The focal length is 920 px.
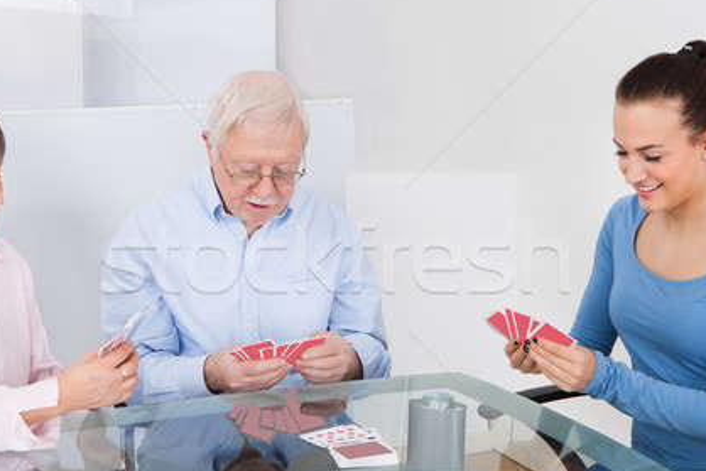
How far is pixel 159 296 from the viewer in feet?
7.50

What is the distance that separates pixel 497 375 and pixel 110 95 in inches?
80.2

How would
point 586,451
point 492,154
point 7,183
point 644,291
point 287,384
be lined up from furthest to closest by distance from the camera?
point 492,154, point 7,183, point 287,384, point 644,291, point 586,451

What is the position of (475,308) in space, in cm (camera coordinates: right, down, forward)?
(52, 31, 393)

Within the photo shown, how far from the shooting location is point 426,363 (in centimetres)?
415

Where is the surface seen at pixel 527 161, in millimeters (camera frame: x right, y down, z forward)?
(663, -281, 3522)

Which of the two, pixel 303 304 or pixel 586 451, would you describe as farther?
pixel 303 304

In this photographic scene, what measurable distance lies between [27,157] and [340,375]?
131 cm

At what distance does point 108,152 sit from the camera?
2940 millimetres

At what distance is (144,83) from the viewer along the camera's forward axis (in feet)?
13.1

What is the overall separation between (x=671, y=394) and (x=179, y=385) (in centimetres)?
106

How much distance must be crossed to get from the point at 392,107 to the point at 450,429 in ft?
8.76

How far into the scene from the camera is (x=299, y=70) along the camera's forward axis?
440 centimetres

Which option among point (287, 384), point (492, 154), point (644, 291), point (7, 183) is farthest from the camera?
point (492, 154)

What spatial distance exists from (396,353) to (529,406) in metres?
2.33

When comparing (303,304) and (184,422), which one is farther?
(303,304)

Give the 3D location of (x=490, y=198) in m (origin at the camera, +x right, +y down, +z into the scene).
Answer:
(0.55, -0.15, 3.73)

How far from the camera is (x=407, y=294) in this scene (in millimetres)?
4168

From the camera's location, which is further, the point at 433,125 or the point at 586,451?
the point at 433,125

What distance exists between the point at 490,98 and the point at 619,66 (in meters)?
0.65

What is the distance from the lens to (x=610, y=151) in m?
3.16

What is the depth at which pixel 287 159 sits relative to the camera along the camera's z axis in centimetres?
216

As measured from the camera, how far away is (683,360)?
1.91m
